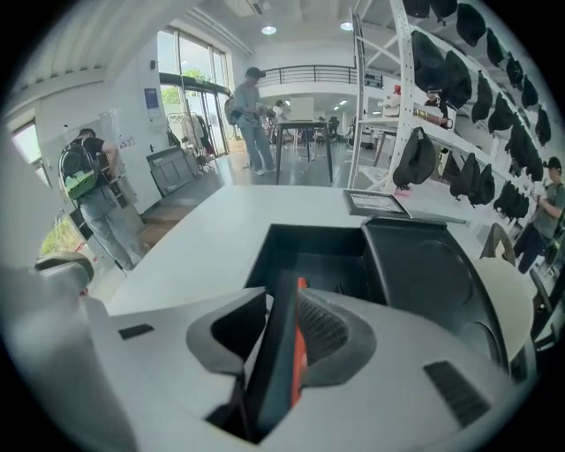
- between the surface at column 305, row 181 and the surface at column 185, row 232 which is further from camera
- the surface at column 305, row 181
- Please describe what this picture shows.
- The picture is a wide-angle view from a gripper facing a white table with a black container on it, in a bright room where several people are standing and dark caps or bags hang from a white rack.
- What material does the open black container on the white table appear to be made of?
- It appears to be made of plastic.
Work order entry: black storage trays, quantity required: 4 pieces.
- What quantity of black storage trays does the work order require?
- 4 pieces
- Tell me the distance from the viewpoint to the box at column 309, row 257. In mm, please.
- ~195 mm
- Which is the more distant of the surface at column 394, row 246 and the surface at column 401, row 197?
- the surface at column 401, row 197
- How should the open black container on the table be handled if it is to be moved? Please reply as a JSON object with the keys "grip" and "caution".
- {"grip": "Hold it firmly by a side wall or by opposite sides.", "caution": "Keep it level and avoid knocking other items on the table."}
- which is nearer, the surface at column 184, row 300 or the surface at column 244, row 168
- the surface at column 184, row 300
